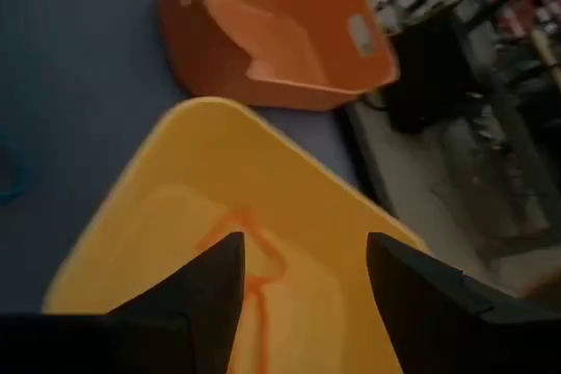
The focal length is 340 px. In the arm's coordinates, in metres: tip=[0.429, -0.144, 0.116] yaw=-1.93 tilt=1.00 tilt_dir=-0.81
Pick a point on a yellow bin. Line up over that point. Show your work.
Yellow bin: at (219, 178)
Spot straight below the gripper: (178, 301)
Error right in the picture ≈ 0.009 m
Error up in the picture ≈ 0.076 m
Picture right, in the arm's axes = (cos(yaw), sin(yaw)) = (cos(-1.93), sin(-1.93)) = (-0.352, -0.936)
Picture up, in the arm's axes = (-sin(yaw), cos(yaw)) = (0.936, -0.352)
Move = error right × picture right + error up × picture up = 0.009 × (-0.352, -0.936) + 0.076 × (0.936, -0.352) = (0.068, -0.035) m
Goal = tip + move = (0.429, -0.144) + (0.068, -0.035) = (0.497, -0.179) m
Distance to move = √(0.068² + (-0.035)²) = 0.076 m
Lined up to begin with (within 0.02 m)? 0.076 ≥ 0.02, so no
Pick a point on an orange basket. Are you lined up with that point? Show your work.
Orange basket: at (289, 53)
Spot straight below the gripper: (178, 301)
Error right in the picture ≈ 0.080 m
Error up in the picture ≈ 0.262 m
Picture right, in the arm's axes = (cos(yaw), sin(yaw)) = (cos(-1.93), sin(-1.93)) = (-0.352, -0.936)
Picture up, in the arm's axes = (-sin(yaw), cos(yaw)) = (0.936, -0.352)
Move = error right × picture right + error up × picture up = 0.080 × (-0.352, -0.936) + 0.262 × (0.936, -0.352) = (0.217, -0.167) m
Goal = tip + move = (0.429, -0.144) + (0.217, -0.167) = (0.646, -0.311) m
Distance to move = √(0.217² + (-0.167)²) = 0.274 m
Lined up (within 0.02 m)? 0.274 ≥ 0.02, so no
